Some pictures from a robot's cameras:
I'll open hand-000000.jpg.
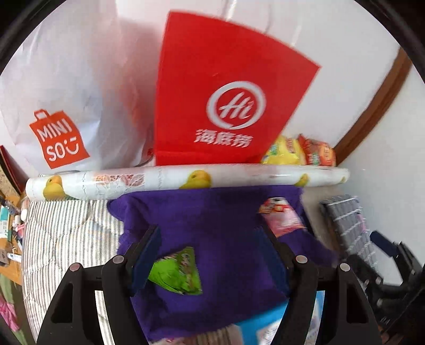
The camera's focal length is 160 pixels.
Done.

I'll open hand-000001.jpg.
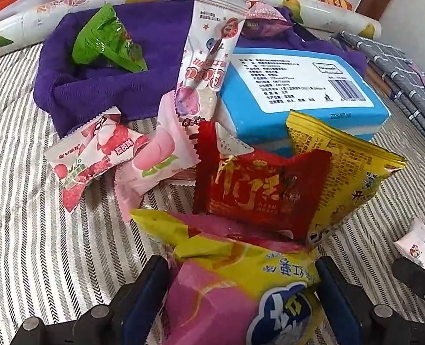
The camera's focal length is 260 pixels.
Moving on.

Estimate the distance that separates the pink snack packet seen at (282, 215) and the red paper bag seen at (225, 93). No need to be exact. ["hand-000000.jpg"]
About 21 cm
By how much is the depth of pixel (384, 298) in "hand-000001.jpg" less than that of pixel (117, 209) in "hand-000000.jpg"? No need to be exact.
8 cm
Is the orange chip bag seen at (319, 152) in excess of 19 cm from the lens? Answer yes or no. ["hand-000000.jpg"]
Yes
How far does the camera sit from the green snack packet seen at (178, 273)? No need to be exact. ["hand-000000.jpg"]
About 16 cm
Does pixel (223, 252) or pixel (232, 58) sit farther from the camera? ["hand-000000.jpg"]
Pixel (223, 252)
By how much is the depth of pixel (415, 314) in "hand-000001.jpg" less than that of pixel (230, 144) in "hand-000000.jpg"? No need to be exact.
14 cm
